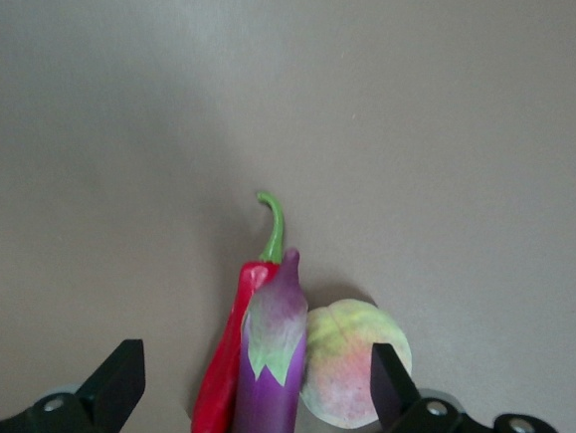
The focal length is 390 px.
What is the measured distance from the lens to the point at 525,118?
0.277 m

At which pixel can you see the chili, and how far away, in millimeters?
(225,364), 246 millimeters

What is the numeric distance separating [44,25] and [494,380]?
413 millimetres

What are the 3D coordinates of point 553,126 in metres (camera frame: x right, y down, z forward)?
(0.191, -0.064, 0.278)

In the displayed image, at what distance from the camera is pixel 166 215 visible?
27.3cm

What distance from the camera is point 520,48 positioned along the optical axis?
0.901ft

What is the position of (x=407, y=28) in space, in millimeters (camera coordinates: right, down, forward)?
(84, -133, 272)

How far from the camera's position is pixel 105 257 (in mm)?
273

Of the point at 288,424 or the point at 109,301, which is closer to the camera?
the point at 288,424

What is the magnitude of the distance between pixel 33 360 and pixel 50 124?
17.1 cm

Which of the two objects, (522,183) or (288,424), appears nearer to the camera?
(288,424)

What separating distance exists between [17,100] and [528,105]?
363 millimetres

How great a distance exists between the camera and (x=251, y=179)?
274 millimetres

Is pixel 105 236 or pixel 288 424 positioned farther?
pixel 105 236

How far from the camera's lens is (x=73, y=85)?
26.8 centimetres

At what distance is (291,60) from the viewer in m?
0.271

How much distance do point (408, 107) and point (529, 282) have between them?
15.6 cm

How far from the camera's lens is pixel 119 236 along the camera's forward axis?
10.75 inches
